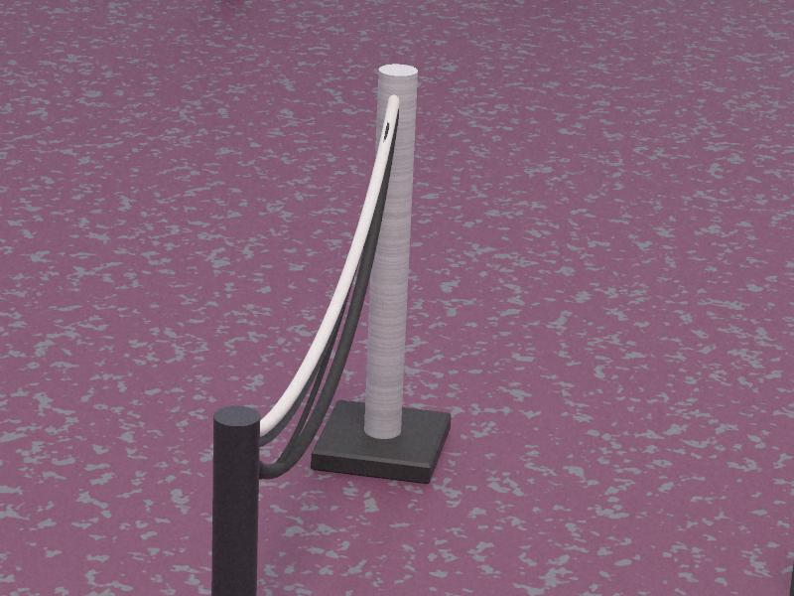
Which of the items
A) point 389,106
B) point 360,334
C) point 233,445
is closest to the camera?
point 233,445

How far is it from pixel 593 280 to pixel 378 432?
0.368 meters

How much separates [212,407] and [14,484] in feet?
0.562

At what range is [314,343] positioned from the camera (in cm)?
129.3

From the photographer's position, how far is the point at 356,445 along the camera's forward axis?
1.539 meters

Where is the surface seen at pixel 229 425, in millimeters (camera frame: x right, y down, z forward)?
(-79, 60, 1101)

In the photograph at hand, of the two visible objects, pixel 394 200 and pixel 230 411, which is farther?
pixel 394 200

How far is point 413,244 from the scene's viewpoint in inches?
75.31

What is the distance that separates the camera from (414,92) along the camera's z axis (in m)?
1.461

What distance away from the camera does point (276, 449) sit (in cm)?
156.2

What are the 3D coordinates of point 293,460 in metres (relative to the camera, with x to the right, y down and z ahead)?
(-0.055, 0.087, 1.244)

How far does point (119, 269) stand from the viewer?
1838 mm

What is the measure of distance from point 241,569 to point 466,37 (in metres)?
1.402

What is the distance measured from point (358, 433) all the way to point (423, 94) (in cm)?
78.1

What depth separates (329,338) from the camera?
131.9 cm

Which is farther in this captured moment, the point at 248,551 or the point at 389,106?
the point at 389,106

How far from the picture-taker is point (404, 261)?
1.504 metres

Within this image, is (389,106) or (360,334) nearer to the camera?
(389,106)

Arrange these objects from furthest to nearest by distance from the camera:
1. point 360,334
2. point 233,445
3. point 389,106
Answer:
point 360,334, point 389,106, point 233,445

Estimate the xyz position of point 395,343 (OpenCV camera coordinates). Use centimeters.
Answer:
(-0.1, 3.0, 152.3)

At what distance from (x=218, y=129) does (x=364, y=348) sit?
499mm

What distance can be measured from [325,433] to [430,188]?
525 millimetres

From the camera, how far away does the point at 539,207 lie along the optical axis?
6.580ft
